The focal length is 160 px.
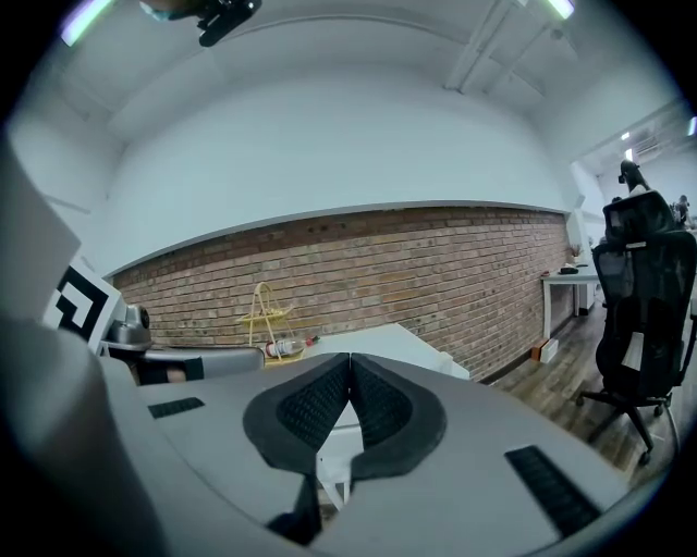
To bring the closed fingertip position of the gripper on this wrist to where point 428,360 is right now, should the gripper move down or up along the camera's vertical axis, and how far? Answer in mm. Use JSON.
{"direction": "down", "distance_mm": 221}

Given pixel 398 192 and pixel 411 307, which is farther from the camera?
pixel 411 307

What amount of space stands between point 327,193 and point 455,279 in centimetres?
94.8

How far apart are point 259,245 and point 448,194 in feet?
3.89

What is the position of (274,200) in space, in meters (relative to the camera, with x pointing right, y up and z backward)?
(-0.404, 0.405, -0.804)

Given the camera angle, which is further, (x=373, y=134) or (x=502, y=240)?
(x=502, y=240)

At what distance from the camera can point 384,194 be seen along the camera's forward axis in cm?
84.0

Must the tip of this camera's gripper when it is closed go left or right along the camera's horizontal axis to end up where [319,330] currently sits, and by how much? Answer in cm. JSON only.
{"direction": "left", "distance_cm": 16.7}

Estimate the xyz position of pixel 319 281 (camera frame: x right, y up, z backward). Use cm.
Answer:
(-17.2, -3.2, -92.7)

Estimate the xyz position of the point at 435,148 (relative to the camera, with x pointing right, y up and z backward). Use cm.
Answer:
(57.3, 85.8, -88.0)

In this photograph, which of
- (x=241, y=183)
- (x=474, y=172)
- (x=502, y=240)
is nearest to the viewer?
(x=241, y=183)

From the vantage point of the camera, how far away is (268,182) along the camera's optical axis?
80.6cm

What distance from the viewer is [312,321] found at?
0.91 metres

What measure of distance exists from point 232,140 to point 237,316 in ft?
3.88

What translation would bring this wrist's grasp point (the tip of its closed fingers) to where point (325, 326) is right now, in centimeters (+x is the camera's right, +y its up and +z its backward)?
(-13.5, -24.1, -80.8)

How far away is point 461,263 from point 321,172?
1039 mm

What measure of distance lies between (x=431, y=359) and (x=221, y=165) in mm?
1504

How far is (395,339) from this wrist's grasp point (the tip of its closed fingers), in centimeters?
67.0

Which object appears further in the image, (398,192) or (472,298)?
(472,298)

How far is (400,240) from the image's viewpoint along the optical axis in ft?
3.17

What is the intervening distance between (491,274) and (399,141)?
1.13 m

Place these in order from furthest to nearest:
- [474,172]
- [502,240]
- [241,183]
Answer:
[502,240] → [474,172] → [241,183]

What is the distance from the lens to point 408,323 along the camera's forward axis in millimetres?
943

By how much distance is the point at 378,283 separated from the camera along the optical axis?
0.94 m

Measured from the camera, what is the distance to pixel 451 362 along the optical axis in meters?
0.30

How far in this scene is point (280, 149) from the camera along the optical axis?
0.82m

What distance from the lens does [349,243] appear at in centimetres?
94.7
